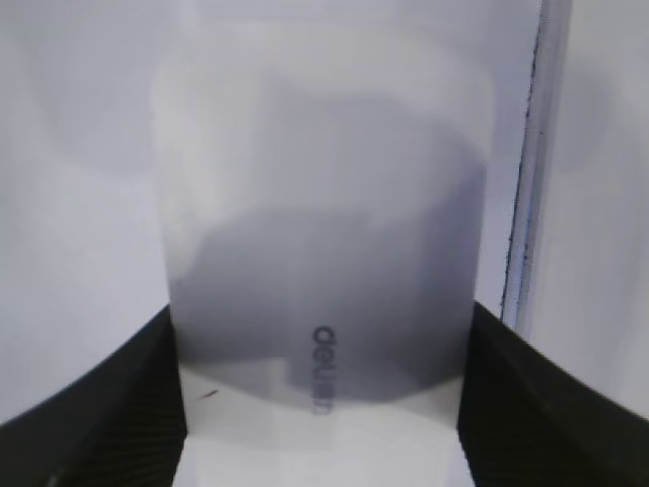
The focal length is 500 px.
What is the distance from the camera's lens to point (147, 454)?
0.286ft

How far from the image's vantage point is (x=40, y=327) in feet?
0.80

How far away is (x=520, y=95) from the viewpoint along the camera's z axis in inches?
11.67

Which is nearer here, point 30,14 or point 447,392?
point 447,392

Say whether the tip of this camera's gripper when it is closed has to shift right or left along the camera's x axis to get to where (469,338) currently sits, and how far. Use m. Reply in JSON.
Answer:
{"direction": "right", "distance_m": 0.030}

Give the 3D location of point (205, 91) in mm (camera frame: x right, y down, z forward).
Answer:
(-22, -24, 90)

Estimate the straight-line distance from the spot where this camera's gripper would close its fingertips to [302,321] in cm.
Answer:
1.9

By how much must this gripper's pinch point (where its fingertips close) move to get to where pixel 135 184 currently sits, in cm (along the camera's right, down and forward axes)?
(-9.4, -4.6, 12.8)

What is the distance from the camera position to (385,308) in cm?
10.3

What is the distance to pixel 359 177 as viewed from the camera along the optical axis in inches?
3.75

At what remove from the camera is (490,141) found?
0.29 meters

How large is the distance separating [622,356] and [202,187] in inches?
13.09

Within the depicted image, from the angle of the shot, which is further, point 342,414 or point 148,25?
point 148,25

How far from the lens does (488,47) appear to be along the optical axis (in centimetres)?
28.9

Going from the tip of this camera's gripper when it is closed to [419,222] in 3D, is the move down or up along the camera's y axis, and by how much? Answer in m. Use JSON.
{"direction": "up", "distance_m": 0.026}

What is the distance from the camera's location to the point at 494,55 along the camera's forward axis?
11.44 inches

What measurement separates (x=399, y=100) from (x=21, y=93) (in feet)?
0.70

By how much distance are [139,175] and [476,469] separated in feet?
0.68

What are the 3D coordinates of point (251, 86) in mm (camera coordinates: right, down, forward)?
(-14, -25, 90)

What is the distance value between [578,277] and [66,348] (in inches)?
11.66

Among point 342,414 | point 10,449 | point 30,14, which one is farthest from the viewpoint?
point 30,14

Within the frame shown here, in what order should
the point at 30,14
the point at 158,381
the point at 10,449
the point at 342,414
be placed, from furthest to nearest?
1. the point at 30,14
2. the point at 342,414
3. the point at 158,381
4. the point at 10,449

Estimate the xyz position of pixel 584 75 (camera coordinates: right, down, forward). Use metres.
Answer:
(0.157, -0.091, 0.306)

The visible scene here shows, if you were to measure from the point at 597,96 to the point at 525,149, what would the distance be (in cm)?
5.9

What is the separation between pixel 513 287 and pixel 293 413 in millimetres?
230

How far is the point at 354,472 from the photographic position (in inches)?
4.64

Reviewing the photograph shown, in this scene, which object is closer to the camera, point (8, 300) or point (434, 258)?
point (434, 258)
